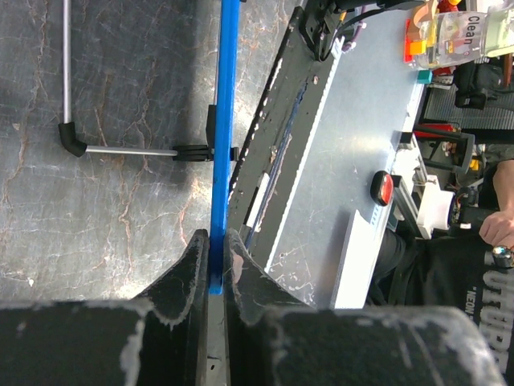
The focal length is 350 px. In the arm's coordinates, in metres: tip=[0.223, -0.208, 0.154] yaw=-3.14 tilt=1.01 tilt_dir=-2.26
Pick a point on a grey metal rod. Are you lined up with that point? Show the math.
Grey metal rod: at (93, 149)
Spot straight below the gripper: (70, 195)
Offset right in the picture ≈ 0.019 m
Offset up in the picture ≈ 0.033 m
Picture right, in the arm's axes = (cos(yaw), sin(yaw)) = (cos(-3.14), sin(-3.14)) = (-1.000, -0.002)
Picture up, in the arm's axes = (-sin(yaw), cos(yaw)) = (0.002, -1.000)
Move = offset right * picture right + offset up * picture up = 0.019 * (-1.000, -0.002) + 0.033 * (0.002, -1.000) = (-0.019, -0.033) m
Target = tip + move = (0.223, -0.208) + (-0.019, -0.033) = (0.204, -0.241) m
Length of the move = sqrt((-0.019)^2 + (-0.033)^2) = 0.038 m
Lined up (within 0.02 m)? 0.038 >= 0.02, so no
